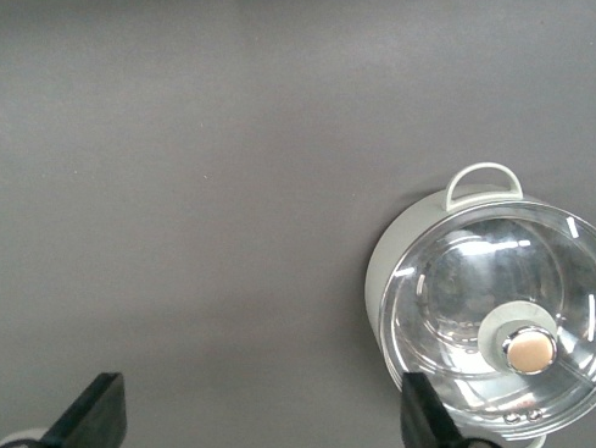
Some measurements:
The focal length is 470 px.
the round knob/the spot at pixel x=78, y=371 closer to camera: The round knob.
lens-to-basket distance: Not in view.
